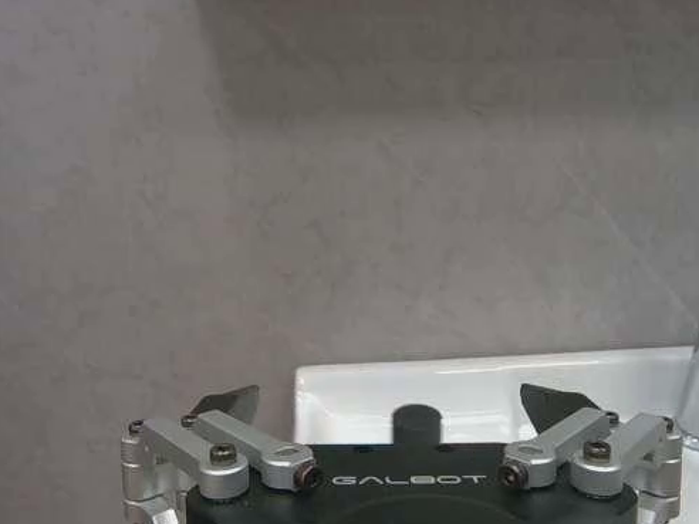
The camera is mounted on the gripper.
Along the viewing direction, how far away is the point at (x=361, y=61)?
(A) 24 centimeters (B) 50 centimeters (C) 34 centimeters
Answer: (B) 50 centimeters
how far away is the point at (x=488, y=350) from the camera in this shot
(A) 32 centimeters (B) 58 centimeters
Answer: (B) 58 centimeters
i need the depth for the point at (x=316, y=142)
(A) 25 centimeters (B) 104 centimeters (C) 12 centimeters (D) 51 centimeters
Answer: (D) 51 centimeters
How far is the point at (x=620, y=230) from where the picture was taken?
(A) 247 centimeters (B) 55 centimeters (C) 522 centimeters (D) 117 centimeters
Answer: (B) 55 centimeters
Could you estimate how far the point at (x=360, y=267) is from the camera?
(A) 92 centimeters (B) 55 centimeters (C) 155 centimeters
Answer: (B) 55 centimeters
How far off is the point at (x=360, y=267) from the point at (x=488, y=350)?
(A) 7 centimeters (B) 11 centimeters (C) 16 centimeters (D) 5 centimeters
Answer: (C) 16 centimeters
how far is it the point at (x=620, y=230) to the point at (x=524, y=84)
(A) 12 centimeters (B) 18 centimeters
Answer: (B) 18 centimeters
